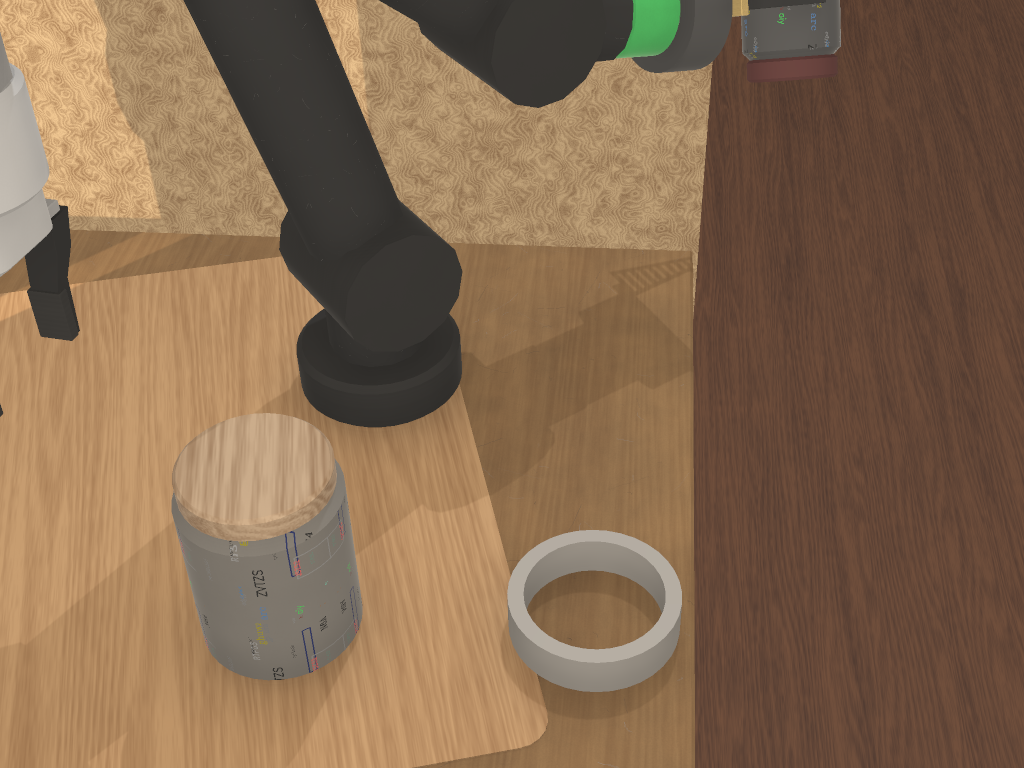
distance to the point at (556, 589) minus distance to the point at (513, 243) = -41.1cm
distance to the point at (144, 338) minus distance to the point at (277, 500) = 29.5cm
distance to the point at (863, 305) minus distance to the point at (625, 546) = 131.8cm
